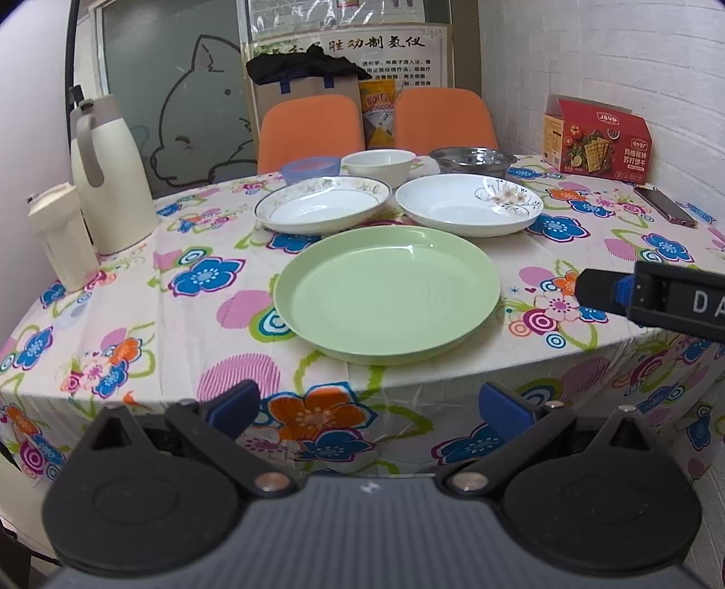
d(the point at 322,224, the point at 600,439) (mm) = 320
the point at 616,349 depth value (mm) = 214
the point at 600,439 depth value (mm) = 65
